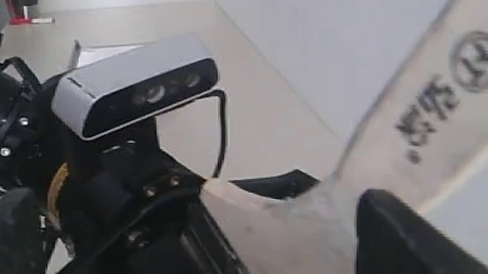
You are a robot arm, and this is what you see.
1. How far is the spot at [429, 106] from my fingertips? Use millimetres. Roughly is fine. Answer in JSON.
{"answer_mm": 55}
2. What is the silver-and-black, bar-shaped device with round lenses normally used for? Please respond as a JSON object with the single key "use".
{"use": "capturing images"}
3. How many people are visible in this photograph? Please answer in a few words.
None are visible.
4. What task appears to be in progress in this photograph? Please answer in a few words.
Handling a pale object with dark printed markings.
